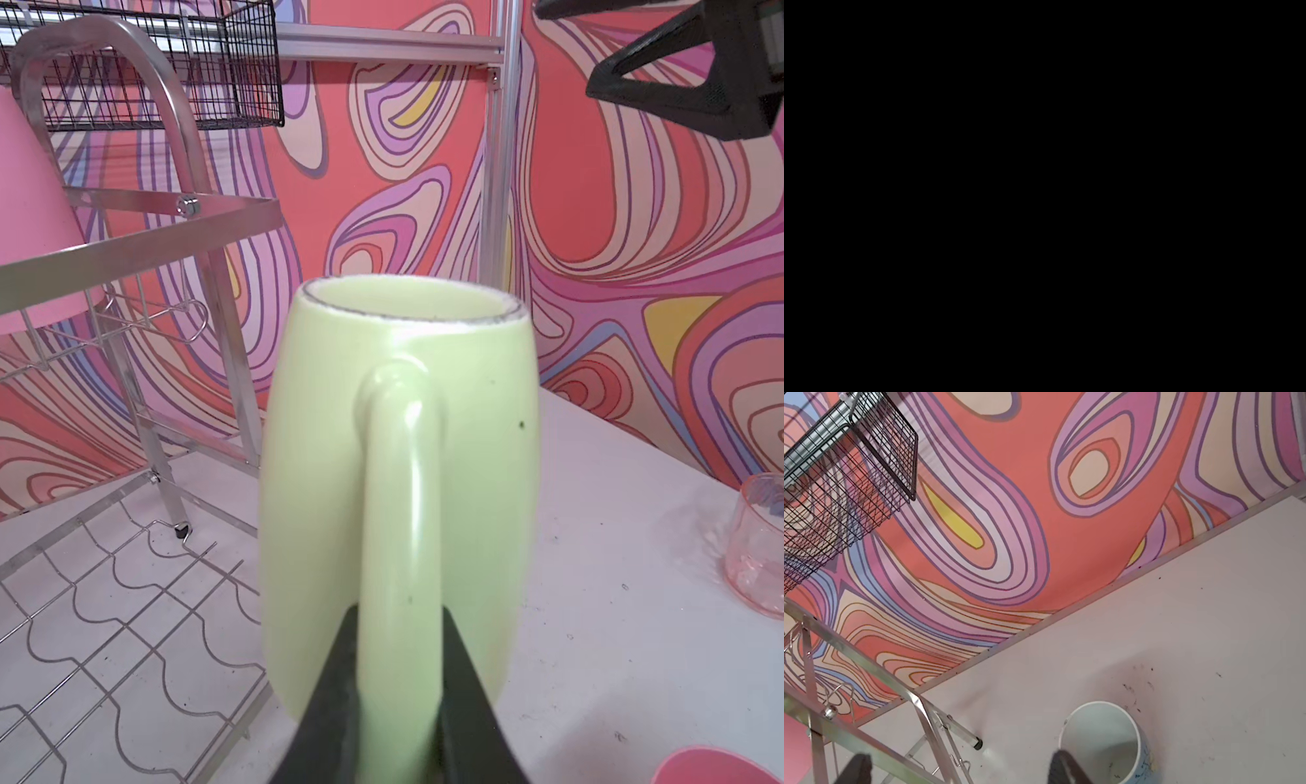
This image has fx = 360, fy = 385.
[request] Figure out whether the spot at <950, 573> or the blue mug at <1111, 758> is nearer the camera.
[reply] The blue mug at <1111, 758>, it seems.
[request] Give the depth of the spot at <983, 551> relative to the camera. Report lengths in centimeters.
[reply] 58.6 cm.
[request] Distance of the spot at <1215, 453> from the lens? Report lengths in centimeters.
[reply] Maybe 56.9 cm.
[request] quick q: the spot at <957, 675> under 30 cm from the cam?
[reply] no
[request] Compute the depth of the spot at <1024, 669> in camera coordinates. Report lengths in centimeters.
[reply] I'd say 62.3 cm.
[request] How far is the spot at <964, 649> from me, looking through this camera? Report lengths in centimeters.
[reply] About 70.6 cm from the camera.
